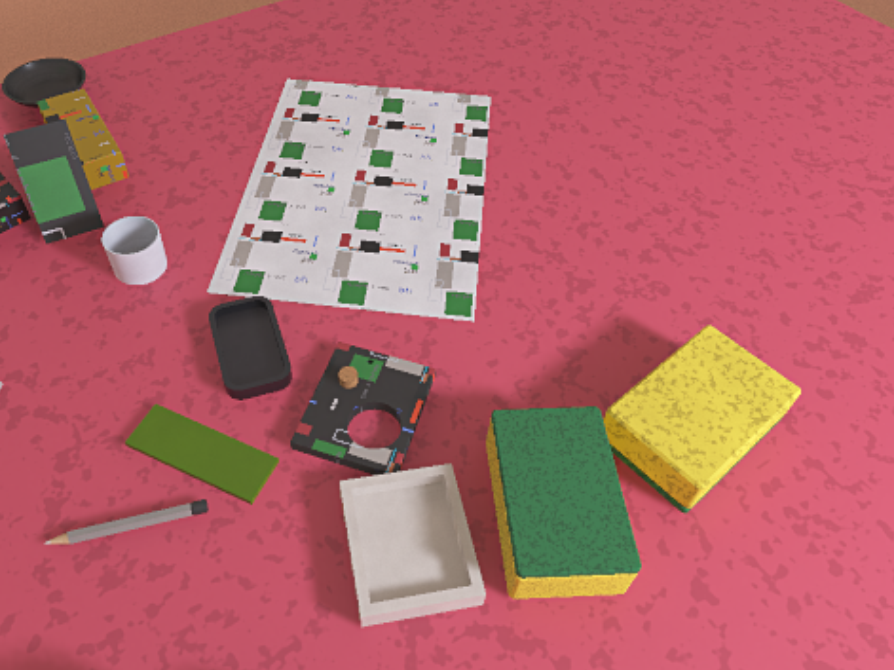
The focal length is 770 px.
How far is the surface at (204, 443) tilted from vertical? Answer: 90 deg
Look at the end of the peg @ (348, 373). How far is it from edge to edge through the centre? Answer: 1.3 cm
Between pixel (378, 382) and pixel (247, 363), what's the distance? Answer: 9.7 cm
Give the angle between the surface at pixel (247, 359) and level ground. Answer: 0 deg
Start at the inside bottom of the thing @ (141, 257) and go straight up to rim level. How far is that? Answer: 3.2 cm
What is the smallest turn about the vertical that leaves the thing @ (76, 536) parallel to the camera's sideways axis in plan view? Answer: 18 deg
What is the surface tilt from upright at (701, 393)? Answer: 90 deg
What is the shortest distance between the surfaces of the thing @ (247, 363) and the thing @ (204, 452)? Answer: 2.9 cm
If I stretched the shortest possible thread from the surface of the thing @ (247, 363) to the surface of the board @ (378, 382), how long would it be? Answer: 2.2 cm
